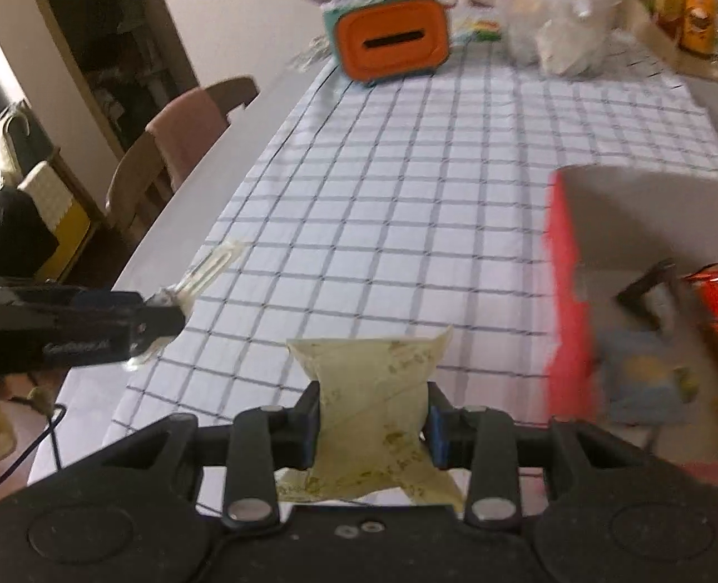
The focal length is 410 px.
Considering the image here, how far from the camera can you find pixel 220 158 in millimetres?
600

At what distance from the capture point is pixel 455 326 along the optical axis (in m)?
0.335

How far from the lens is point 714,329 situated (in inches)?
9.68

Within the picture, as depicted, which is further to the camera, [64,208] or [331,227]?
[64,208]

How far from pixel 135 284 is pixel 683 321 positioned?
589 millimetres

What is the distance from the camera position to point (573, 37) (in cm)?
49.9

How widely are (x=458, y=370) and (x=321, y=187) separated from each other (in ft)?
0.941

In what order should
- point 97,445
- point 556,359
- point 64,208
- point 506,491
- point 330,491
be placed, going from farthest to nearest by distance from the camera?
point 64,208 > point 97,445 > point 556,359 > point 330,491 > point 506,491

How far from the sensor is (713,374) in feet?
0.791

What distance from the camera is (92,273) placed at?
70.48 inches

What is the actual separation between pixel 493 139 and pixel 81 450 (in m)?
0.598

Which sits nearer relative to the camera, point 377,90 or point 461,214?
point 461,214

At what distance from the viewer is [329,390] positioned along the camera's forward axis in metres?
0.122

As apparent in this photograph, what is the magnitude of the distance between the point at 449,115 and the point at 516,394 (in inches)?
16.35

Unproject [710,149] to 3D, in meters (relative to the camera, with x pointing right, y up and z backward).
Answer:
(0.496, 0.205, -0.403)

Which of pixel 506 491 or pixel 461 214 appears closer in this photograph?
pixel 506 491

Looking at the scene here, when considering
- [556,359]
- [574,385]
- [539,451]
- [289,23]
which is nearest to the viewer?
[539,451]

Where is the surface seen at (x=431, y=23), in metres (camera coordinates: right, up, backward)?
(0.113, 0.432, -0.559)

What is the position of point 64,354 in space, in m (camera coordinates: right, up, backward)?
(-0.116, -0.024, -0.131)

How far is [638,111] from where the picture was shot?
0.478 metres

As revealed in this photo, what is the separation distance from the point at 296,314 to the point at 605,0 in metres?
0.695

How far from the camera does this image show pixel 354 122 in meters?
0.576

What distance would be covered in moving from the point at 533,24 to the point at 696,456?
24.63 inches
